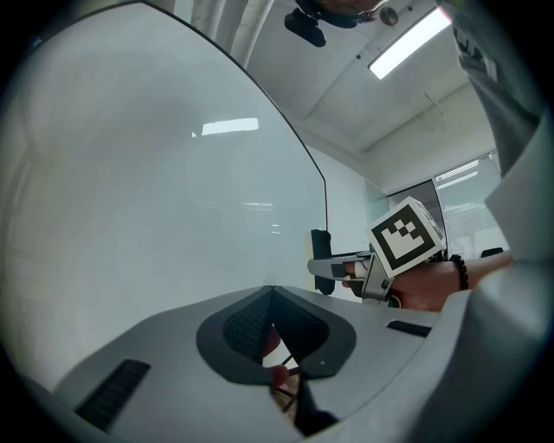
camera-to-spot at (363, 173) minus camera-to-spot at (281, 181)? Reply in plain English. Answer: How much farther the spot at (363, 173) is than the spot at (281, 181) from the camera: 212.1 centimetres.
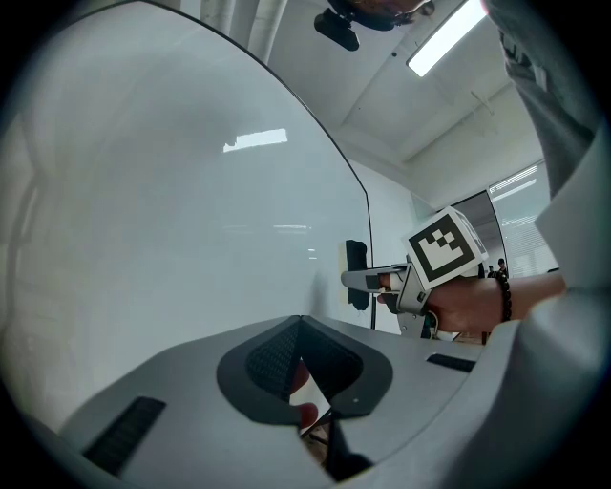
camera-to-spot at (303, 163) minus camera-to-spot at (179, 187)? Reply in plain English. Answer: How much farther the spot at (303, 163) is than the spot at (179, 187) from the camera: 18.8 centimetres.
